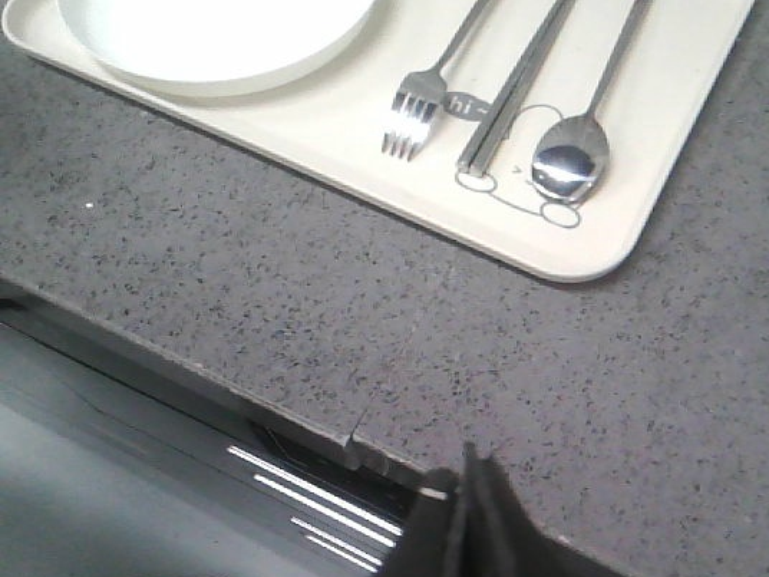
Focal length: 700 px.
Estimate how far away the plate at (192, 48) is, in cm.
38.4
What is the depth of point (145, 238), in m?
0.34
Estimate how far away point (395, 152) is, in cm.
36.8
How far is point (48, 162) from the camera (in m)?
0.36
